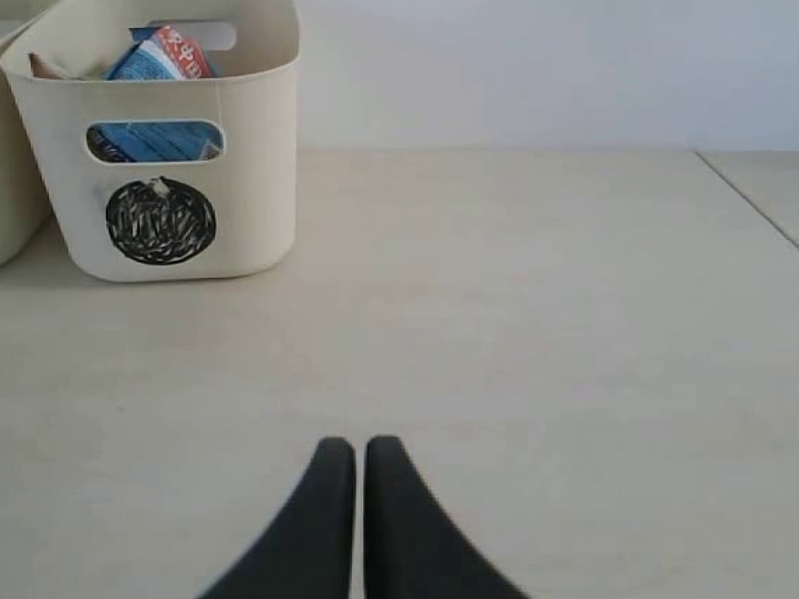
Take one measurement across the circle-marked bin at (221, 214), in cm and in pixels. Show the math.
True size ~ 15.7 cm
Edges: (30, 138), (295, 138)
Size in pixels = 295 - 30 = 265 px
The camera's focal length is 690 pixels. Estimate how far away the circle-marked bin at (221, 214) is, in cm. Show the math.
Distance = focal length * true size / size in pixels = 690 * 15.7 / 265 = 40.9 cm
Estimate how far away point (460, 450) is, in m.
0.353
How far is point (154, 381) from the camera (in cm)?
39.2
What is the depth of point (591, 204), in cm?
58.1
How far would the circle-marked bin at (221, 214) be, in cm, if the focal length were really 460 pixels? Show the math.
Distance = focal length * true size / size in pixels = 460 * 15.7 / 265 = 27.3 cm
